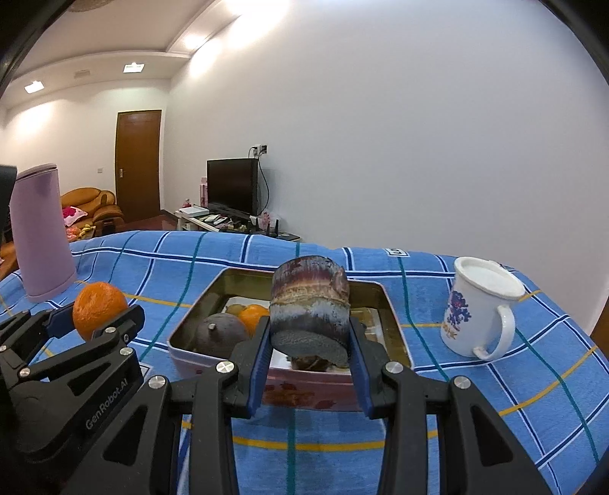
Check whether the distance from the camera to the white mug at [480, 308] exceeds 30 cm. nope
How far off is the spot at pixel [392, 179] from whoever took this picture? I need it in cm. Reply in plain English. In camera coordinates, the spot at pixel [392, 179] has a depth of 112.2 cm.
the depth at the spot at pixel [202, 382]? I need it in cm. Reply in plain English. The spot at pixel [202, 382] lies at roughly 6.6 cm from the camera.
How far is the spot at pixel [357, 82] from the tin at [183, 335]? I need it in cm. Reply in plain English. The distance of the spot at pixel [357, 82] from the tin at [183, 335] is about 148.4 cm.
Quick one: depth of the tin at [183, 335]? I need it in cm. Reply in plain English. The distance between the lens and the tin at [183, 335] is 18.5 cm.
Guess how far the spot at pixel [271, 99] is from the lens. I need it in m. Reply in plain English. Relative to the camera, the spot at pixel [271, 99] sits at a depth of 1.500 m.
